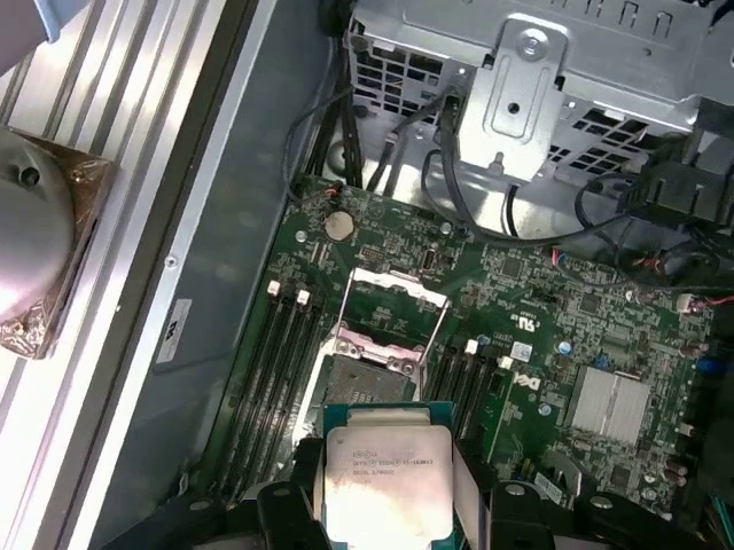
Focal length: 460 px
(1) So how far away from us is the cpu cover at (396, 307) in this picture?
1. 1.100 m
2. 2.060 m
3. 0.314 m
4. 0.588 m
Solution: 3. 0.314 m
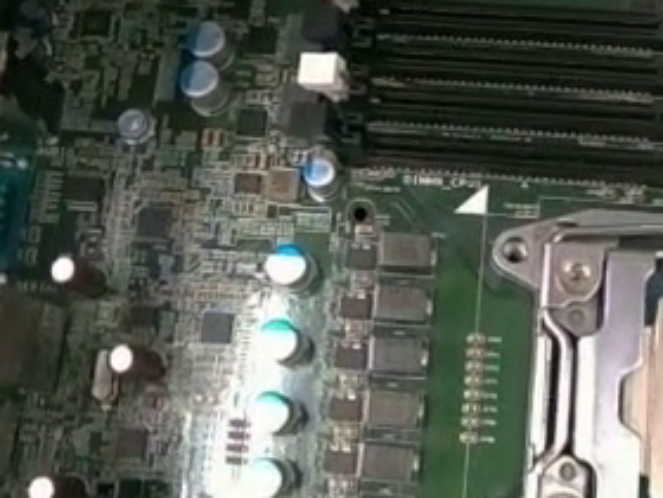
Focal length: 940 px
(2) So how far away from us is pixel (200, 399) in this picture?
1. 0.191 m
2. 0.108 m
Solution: 1. 0.191 m
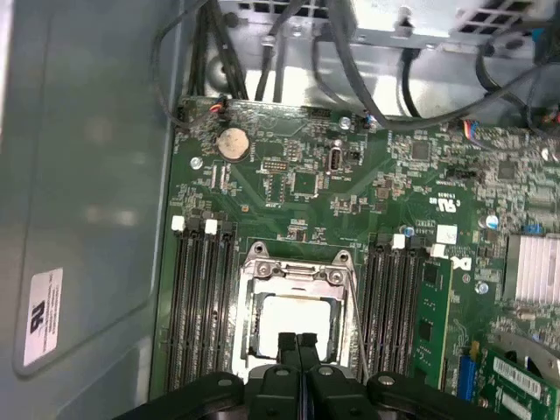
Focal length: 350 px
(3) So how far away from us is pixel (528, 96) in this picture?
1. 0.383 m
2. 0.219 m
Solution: 2. 0.219 m
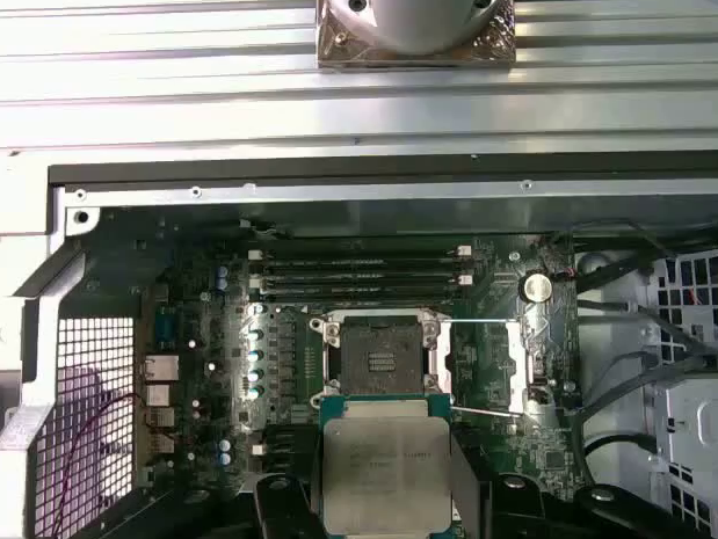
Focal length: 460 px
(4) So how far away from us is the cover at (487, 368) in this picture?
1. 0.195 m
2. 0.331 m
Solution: 2. 0.331 m
